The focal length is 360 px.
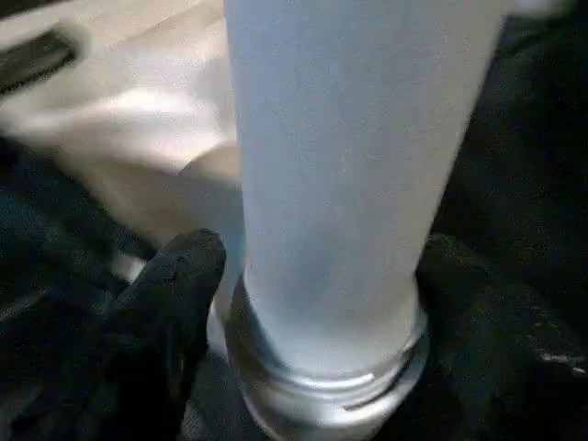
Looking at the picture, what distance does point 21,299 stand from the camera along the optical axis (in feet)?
0.482

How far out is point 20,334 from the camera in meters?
0.137

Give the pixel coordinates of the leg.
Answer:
[339,183]

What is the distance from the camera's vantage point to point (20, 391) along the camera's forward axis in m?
0.122

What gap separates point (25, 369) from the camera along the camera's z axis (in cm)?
12.8
